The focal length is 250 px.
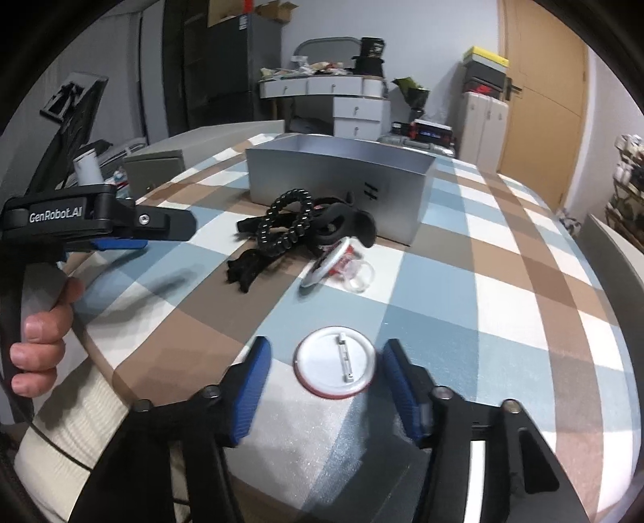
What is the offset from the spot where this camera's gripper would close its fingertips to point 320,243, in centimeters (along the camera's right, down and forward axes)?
(-0.6, -6.1, 3.8)

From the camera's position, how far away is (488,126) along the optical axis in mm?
1074

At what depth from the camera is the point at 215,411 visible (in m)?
0.065

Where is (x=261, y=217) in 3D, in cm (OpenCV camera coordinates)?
(-5.7, -5.2, 19.8)

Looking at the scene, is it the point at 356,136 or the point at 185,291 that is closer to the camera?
the point at 185,291

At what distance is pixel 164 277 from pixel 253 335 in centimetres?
10.1

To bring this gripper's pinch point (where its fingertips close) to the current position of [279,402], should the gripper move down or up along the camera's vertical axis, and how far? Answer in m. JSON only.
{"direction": "down", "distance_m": 0.021}

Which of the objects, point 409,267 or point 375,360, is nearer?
point 375,360

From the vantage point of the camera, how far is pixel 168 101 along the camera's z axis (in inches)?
68.40

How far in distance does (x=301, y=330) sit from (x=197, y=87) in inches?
103.09

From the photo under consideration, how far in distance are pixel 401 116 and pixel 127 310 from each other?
2112 millimetres

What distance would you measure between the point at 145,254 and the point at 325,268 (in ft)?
0.597

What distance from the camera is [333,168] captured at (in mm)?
193

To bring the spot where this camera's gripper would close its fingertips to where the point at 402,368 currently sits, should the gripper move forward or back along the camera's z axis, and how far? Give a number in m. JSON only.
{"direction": "back", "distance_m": 0.036}

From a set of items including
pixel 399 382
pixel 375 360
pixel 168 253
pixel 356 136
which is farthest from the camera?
pixel 356 136

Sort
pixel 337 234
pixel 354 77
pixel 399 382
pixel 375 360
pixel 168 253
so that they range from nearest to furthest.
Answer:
1. pixel 399 382
2. pixel 375 360
3. pixel 337 234
4. pixel 168 253
5. pixel 354 77

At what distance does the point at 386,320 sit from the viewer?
0.144 meters

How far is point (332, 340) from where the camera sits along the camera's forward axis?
0.422ft

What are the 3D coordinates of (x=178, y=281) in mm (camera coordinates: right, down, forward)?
(-114, 2, 165)

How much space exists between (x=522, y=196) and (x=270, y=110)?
2.058 meters

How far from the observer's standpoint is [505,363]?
0.383ft

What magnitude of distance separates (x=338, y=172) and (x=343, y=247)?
0.085 meters

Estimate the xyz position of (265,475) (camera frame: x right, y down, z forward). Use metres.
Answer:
(-0.026, 0.082, 0.078)

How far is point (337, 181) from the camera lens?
0.653ft

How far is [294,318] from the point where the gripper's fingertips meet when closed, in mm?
29

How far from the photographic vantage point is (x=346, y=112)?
1421mm
